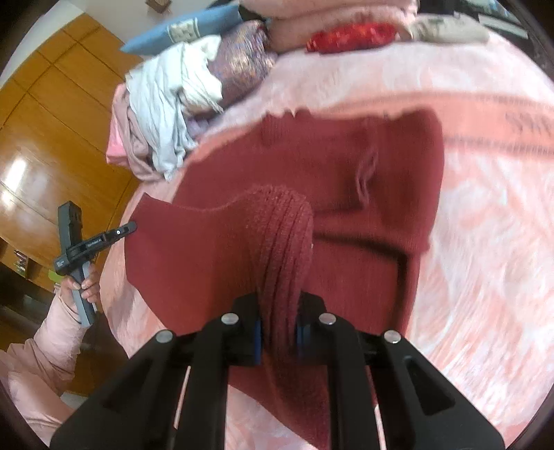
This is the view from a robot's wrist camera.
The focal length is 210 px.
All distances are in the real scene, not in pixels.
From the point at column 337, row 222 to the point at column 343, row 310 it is 8.8 centimeters.
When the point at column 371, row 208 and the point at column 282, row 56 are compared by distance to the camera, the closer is the point at column 371, row 208.
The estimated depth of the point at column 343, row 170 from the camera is 22.8 centimeters.
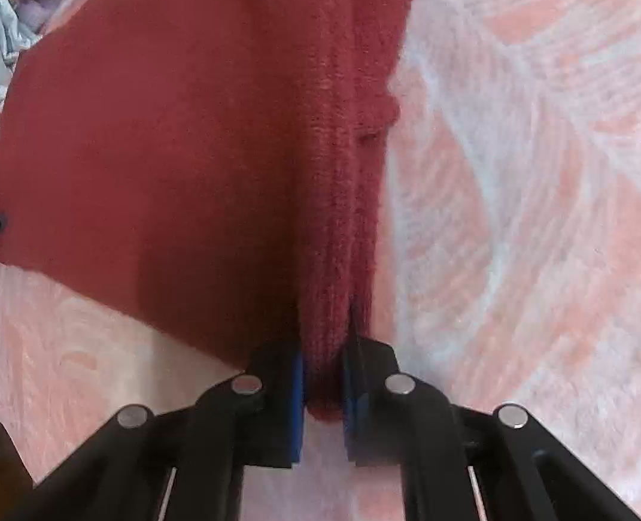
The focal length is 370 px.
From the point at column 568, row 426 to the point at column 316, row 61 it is 15.0 centimeters.
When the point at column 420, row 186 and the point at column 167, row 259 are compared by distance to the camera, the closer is the point at column 420, row 186.
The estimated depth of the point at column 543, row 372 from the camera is 10.0 centimeters.
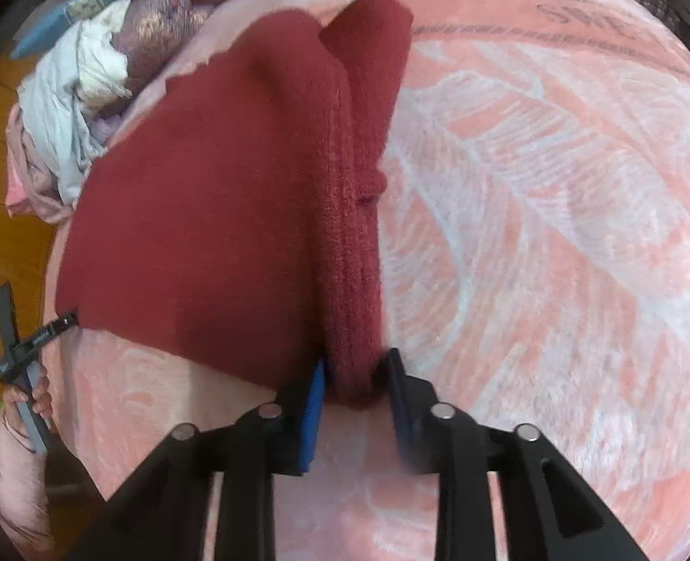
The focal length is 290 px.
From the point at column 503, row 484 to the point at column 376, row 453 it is 6.4 centimeters.
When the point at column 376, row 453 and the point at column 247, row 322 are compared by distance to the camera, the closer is the point at column 376, row 453.
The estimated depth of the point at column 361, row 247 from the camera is 11.6 centimeters.
